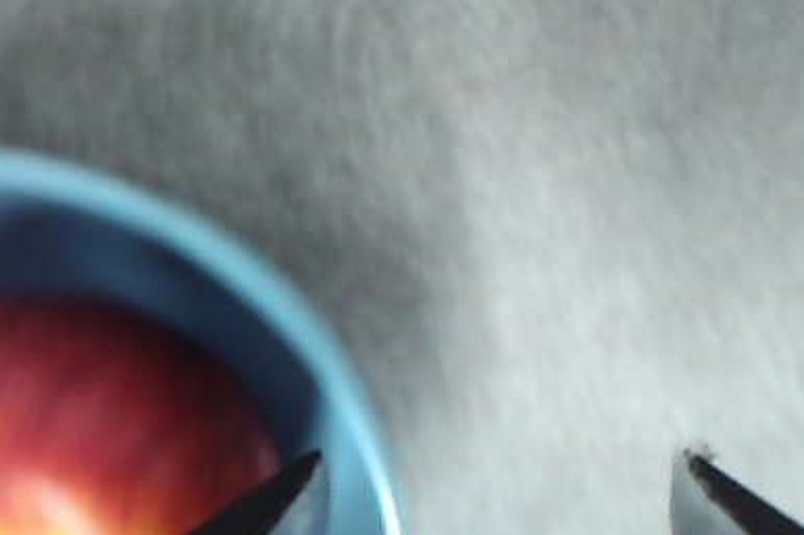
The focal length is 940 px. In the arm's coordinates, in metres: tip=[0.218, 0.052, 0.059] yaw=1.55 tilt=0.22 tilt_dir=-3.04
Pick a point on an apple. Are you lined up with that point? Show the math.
Apple: at (15, 463)
Spot straight below the gripper: (514, 382)
Offset right in the image ≈ -0.064 m
Offset up in the image ≈ 0.005 m, after correcting for the viewing angle (in raw pixels, the point is below the landing spot)
Image right, in the arm's axes = (cos(yaw), sin(yaw)) = (cos(1.55), sin(1.55)) = (0.021, 1.000)
Image up, in the arm's axes = (-sin(yaw), cos(yaw)) = (-1.000, 0.021)
Move = offset right · image right + offset up · image up = -0.064 · (0.021, 1.000) + 0.005 · (-1.000, 0.021) = (-0.006, -0.064) m
Target = tip + move = (0.218, 0.052) + (-0.006, -0.064) = (0.212, -0.012) m
Length of the move = √((-0.006)² + (-0.064)²) = 0.064 m
Lined up (within 0.02 m)? 0.064 ≥ 0.02, so no
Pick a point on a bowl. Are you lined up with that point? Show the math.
Bowl: at (355, 486)
Spot straight below the gripper: (514, 382)
Offset right in the image ≈ -0.026 m
Offset up in the image ≈ -0.010 m
Image right, in the arm's axes = (cos(yaw), sin(yaw)) = (cos(1.55), sin(1.55)) = (0.021, 1.000)
Image up, in the arm's axes = (-sin(yaw), cos(yaw)) = (-1.000, 0.021)
Move = offset right · image right + offset up · image up = -0.026 · (0.021, 1.000) + (-0.010) · (-1.000, 0.021) = (0.009, -0.026) m
Target = tip + move = (0.218, 0.052) + (0.009, -0.026) = (0.227, 0.026) m
Length of the move = √(0.009² + (-0.026)²) = 0.028 m
Lined up (within 0.02 m)? 0.028 ≥ 0.02, so no
